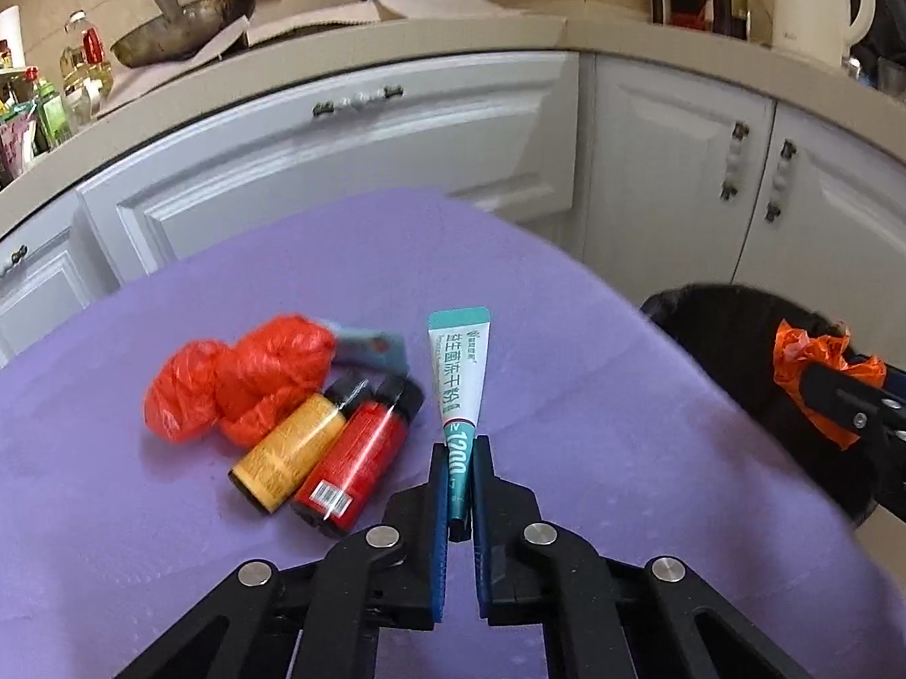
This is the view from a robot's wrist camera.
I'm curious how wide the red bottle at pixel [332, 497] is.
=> 22 mm
